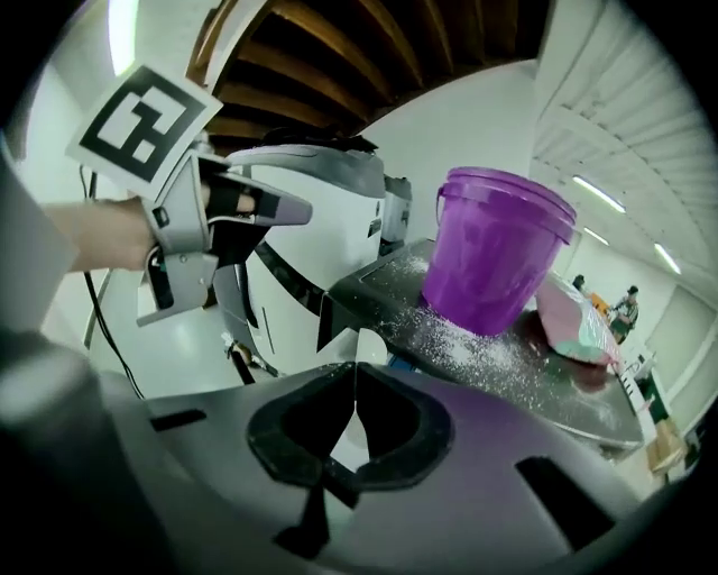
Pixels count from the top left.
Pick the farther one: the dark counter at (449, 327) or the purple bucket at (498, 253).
dark counter
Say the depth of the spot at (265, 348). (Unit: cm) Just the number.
62.1
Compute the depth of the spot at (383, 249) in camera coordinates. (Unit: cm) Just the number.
105.6
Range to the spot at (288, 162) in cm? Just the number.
32.8
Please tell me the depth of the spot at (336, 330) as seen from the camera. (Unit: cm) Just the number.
21.3
